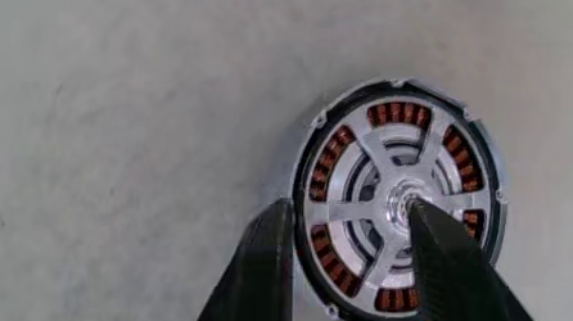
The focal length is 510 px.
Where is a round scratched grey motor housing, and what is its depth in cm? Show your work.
Pixel: (393, 143)
Edges: (303, 270), (482, 126)
Size in pixels = sqrt((482 - 303)^2 + (270 - 126)^2) = 230 px
Actual size ≈ 8.0 cm
Depth = focal length * actual size / size in pixels = 510 * 8.0 / 230 = 17.7 cm
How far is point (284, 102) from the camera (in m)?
0.19
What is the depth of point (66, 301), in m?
0.15
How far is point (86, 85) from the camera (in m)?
0.16
